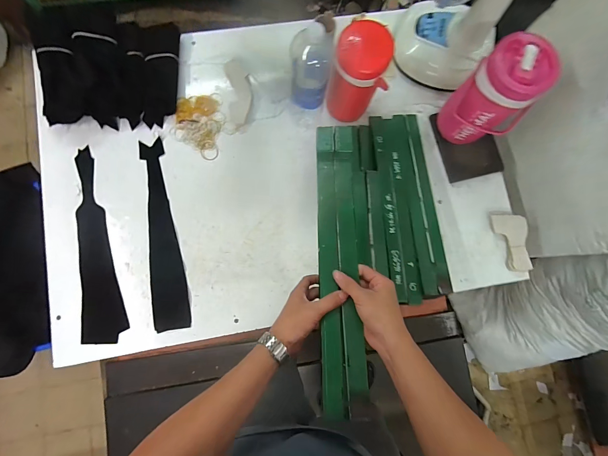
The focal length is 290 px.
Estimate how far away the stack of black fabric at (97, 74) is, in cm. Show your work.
Edges: (38, 67), (179, 67)
Actual size ~ 36.8 cm
Size in the image = 179 - 38 = 141 px
Depth = focal length * actual size / size in the image = 290 * 36.8 / 141 = 75.7 cm
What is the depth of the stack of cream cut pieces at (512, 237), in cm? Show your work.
Edges: (507, 213), (514, 272)
Actual size ~ 15.6 cm
Size in the image = sqrt((514 - 507)**2 + (272 - 213)**2) = 59 px
Depth = focal length * actual size / size in the image = 290 * 15.6 / 59 = 76.7 cm
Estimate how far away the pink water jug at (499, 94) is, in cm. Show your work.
Edges: (548, 41), (450, 142)
Actual size ~ 32.7 cm
Size in the image = sqrt((548 - 450)**2 + (142 - 41)**2) = 141 px
Depth = focal length * actual size / size in the image = 290 * 32.7 / 141 = 67.3 cm
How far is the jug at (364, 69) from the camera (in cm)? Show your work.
Edges: (370, 19), (350, 122)
Actual size ~ 25.3 cm
Size in the image = sqrt((370 - 350)**2 + (122 - 19)**2) = 105 px
Depth = focal length * actual size / size in the image = 290 * 25.3 / 105 = 69.9 cm
